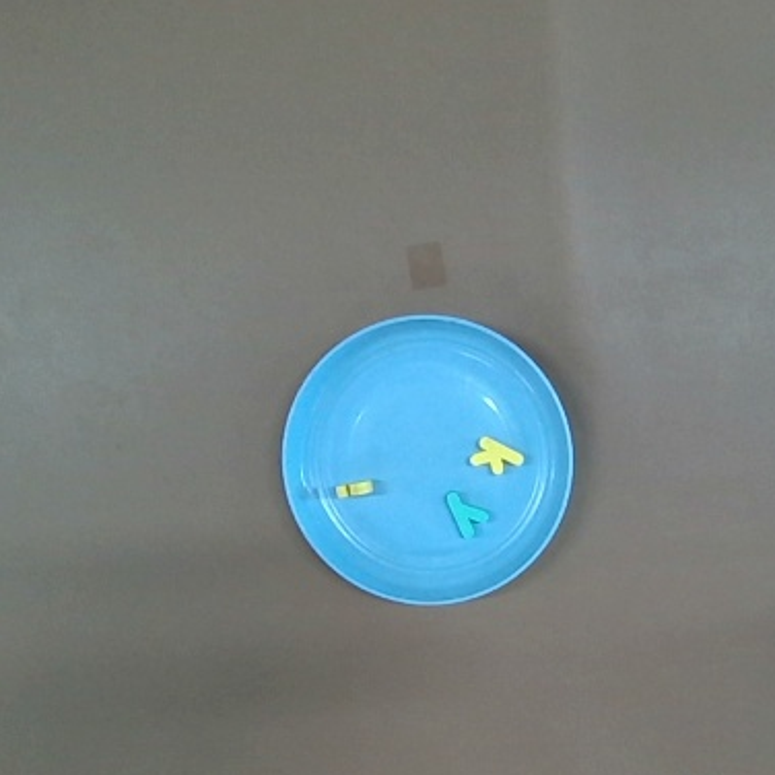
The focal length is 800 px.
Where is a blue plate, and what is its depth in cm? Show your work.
Pixel: (417, 520)
Edge pixels: (283, 459), (571, 459)
Apparent size = 571 − 283 = 288 px
Actual size ≈ 19.6 cm
Depth = focal length × actual size ÷ apparent size = 800 × 19.6 ÷ 288 = 54.4 cm
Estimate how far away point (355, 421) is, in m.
0.554
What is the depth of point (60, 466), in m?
0.564
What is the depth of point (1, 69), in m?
0.530
